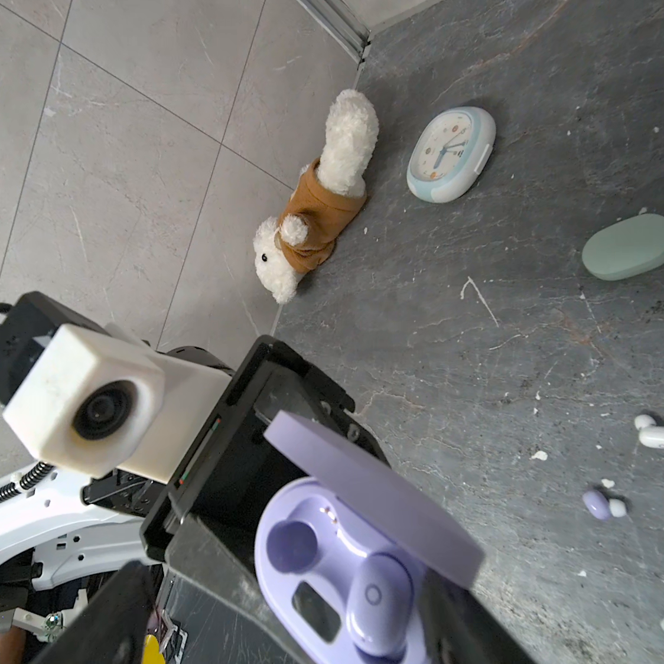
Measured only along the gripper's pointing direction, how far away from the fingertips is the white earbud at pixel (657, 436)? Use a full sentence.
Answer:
Only counting the approach direction, the white earbud at pixel (657, 436) is forward of the fingertip plane by 6.9 inches.
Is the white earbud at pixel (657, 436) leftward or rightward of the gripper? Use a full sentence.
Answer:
Compared with the jaws, the white earbud at pixel (657, 436) is off to the right.
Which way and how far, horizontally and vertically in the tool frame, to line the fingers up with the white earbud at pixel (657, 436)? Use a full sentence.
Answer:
The alignment correction needed for the white earbud at pixel (657, 436) in the gripper frame is 11.0 inches to the right and 3.8 inches down.
